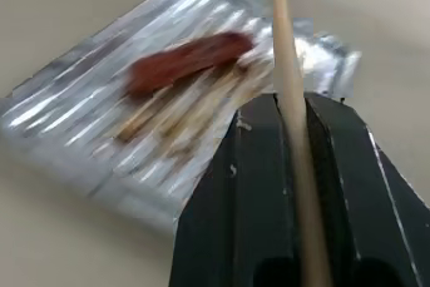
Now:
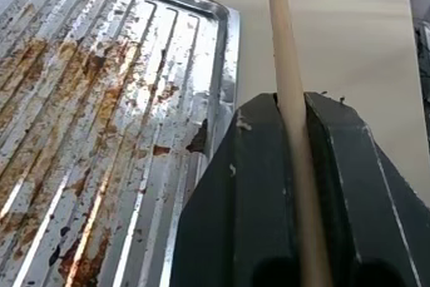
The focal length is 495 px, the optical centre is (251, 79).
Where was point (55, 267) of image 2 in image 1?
hidden
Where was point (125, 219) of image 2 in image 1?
hidden
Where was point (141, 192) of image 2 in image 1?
hidden
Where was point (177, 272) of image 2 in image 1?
on the gripper
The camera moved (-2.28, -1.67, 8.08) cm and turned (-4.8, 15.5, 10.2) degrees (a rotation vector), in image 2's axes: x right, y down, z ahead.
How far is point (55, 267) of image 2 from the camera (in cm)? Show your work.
In image 1: hidden, so can't triangulate
Estimated depth: about 15.1 cm
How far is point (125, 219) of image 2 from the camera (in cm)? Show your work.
In image 1: hidden, so can't triangulate
Estimated depth: about 17.2 cm
